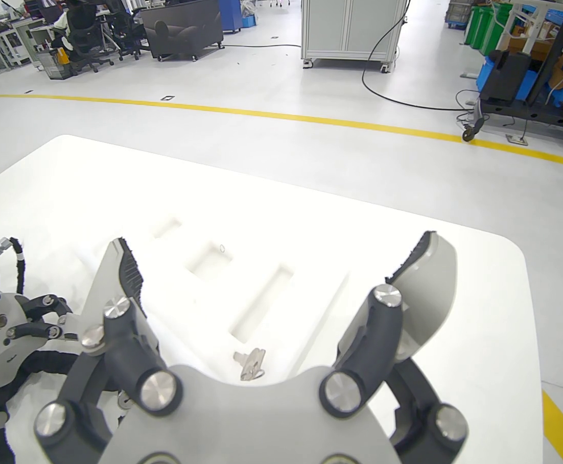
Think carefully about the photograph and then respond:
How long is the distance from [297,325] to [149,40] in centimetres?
449.3

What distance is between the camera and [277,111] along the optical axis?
6.651 ft

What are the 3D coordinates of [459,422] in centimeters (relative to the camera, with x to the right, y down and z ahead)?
(4.8, 5.2, 6.6)

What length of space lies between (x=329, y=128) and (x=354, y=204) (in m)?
1.595

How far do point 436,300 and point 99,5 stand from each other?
18.801ft

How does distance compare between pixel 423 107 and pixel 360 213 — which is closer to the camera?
pixel 360 213

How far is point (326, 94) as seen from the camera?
221.8 cm

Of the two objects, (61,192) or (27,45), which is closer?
(61,192)

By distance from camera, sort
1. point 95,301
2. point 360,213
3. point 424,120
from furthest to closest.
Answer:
1. point 424,120
2. point 360,213
3. point 95,301

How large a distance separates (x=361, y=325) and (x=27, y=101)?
4.677 meters

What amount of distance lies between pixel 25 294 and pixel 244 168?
4.347ft

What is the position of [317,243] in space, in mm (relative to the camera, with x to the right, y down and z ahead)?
(39, 16, 300)

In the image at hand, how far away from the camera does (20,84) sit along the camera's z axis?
131.99 inches

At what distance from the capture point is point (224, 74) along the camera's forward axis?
272.7 centimetres

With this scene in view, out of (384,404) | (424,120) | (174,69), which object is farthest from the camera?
(174,69)

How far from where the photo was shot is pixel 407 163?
150.0cm

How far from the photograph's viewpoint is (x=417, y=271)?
0.279 ft

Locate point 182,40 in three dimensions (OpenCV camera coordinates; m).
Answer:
(-1.352, -2.599, 3.059)

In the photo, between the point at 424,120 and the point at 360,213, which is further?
the point at 424,120

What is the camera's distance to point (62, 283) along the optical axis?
0.312 m

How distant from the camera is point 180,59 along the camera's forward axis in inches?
129.25

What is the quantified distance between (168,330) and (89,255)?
164mm

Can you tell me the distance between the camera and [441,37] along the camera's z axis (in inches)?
139.10
